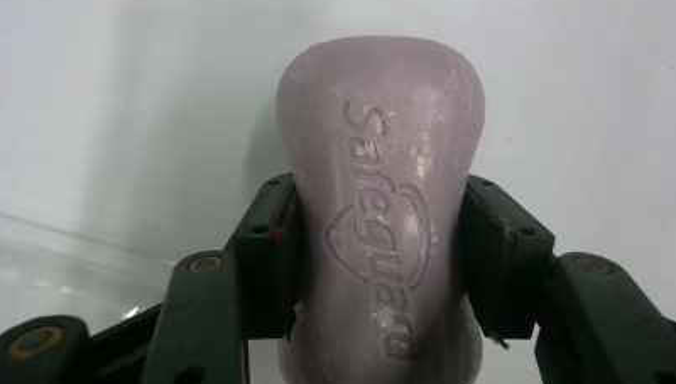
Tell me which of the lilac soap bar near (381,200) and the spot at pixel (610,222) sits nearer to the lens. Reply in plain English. It looks like the lilac soap bar near (381,200) is nearer.
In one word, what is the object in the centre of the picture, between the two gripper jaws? Soap
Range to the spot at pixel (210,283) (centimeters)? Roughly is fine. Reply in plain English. 6 cm.
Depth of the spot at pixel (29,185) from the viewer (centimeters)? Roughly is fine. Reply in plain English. 14 cm from the camera.
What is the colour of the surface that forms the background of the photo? White or pale grey
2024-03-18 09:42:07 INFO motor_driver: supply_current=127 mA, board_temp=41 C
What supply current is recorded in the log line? 127 mA
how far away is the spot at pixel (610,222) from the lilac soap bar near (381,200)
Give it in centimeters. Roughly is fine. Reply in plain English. About 11 cm, straight-line.
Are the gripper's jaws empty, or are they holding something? The gripper's jaws are holding something between them.
